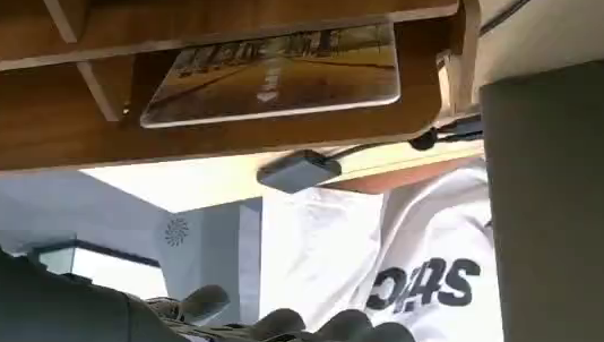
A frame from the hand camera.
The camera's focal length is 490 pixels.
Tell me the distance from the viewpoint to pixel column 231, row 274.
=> about 163 centimetres
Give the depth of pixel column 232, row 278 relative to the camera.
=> about 163 centimetres
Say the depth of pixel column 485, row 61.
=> about 36 centimetres
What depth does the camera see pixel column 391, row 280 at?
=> about 67 centimetres
